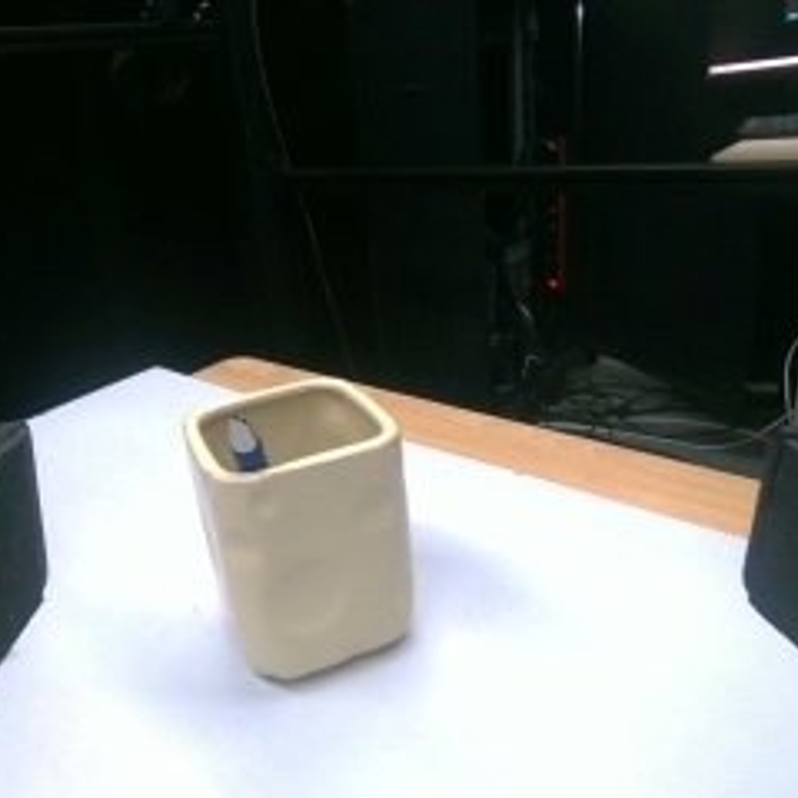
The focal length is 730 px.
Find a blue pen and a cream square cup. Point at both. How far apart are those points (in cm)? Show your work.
Blue pen: at (247, 447), depth ≈ 26.5 cm
Cream square cup: at (304, 520), depth ≈ 28.3 cm
Difference in the image plane ≈ 3.6 cm
Depth difference = 28.3 - 26.5 = 1.8 cm
Distance = √(difference in the image plane² + depth difference²) = √(3.6² + 1.8²) = 4.0 cm
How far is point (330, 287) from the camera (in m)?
1.598
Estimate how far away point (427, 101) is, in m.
1.479
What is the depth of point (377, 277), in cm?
158.1
